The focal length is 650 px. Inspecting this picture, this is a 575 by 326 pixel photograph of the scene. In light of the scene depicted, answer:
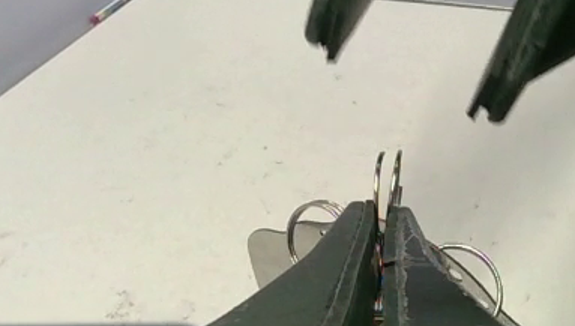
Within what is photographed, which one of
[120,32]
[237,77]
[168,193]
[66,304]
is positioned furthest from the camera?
[120,32]

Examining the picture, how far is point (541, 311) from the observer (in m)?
0.44

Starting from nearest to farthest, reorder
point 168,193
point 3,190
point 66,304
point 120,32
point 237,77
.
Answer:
point 66,304 < point 168,193 < point 3,190 < point 237,77 < point 120,32

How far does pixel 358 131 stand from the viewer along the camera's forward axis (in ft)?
2.11

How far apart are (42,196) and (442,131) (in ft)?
1.26

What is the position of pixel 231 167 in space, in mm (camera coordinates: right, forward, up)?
(-50, 640, -4)

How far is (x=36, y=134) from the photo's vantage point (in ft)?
2.46

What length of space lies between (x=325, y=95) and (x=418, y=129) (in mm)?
123

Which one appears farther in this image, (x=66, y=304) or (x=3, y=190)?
(x=3, y=190)

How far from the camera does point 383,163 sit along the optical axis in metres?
0.60

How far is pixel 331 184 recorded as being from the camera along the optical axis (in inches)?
23.31

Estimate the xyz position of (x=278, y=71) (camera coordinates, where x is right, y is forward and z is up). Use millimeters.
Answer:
(-8, 759, 106)

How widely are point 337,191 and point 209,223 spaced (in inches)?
4.47

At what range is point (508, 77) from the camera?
0.467 ft

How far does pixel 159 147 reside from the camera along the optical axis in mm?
689

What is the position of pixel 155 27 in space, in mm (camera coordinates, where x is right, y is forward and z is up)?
(-170, 899, 180)

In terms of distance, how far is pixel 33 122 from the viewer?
2.532 feet

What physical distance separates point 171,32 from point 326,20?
761mm

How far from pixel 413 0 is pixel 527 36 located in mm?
715

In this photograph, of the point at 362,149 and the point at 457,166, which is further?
the point at 362,149

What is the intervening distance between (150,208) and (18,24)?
1.322ft

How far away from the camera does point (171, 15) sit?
91.7 cm

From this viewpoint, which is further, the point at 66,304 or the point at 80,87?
the point at 80,87
